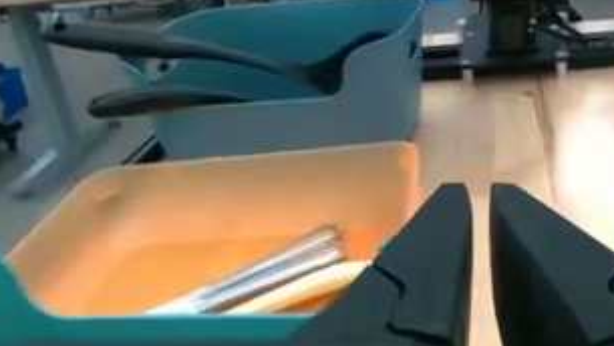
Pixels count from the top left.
(1) What distance separates the spot at pixel (79,65) from the camera?
Solution: Around 403.3cm.
(2) Between the spot at pixel (294,63) and the spot at pixel (232,163), what's the distance?
Solution: Around 17.8cm.
(3) Looking at this photo, is the spot at pixel (89,248) farther from the camera than the spot at pixel (294,63)?
Solution: No.
(4) I'd like the distance from the camera to the spot at pixel (103,143).
Solution: Around 325.6cm.
